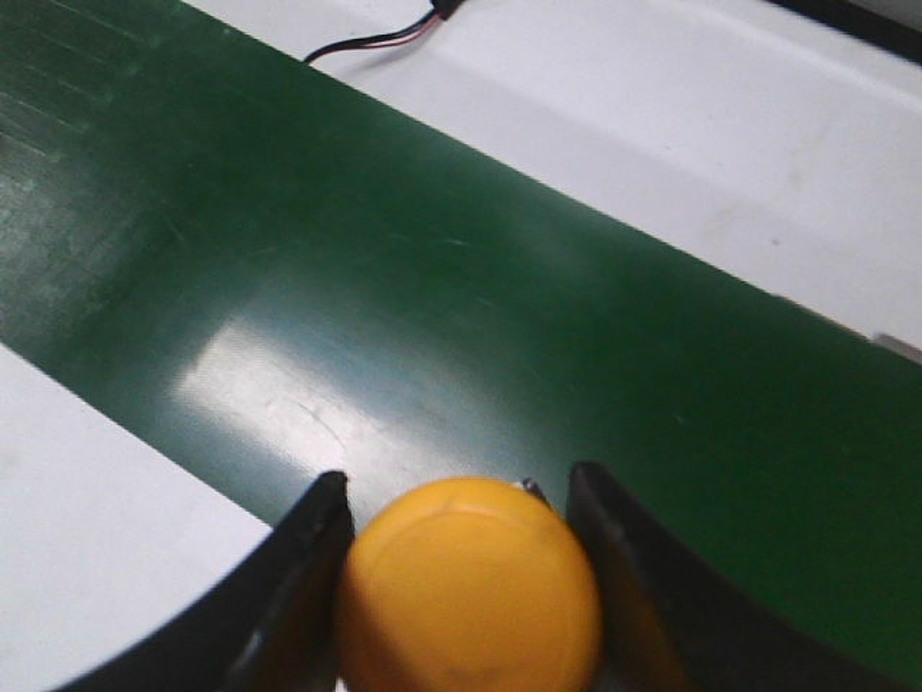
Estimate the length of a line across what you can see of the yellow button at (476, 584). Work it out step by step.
Actual size ≈ 3.4 cm
Opposite edges: (342, 584), (595, 584)
Apparent size = 595 − 342 = 253 px
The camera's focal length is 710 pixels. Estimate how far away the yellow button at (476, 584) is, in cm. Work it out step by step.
Depth = focal length × actual size / apparent size = 710 × 3.4 / 253 = 9.5 cm
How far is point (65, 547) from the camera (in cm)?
29.5
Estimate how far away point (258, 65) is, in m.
0.28
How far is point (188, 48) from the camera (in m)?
0.28
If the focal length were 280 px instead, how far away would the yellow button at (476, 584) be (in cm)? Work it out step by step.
Depth = focal length × actual size / apparent size = 280 × 3.4 / 253 = 3.8 cm
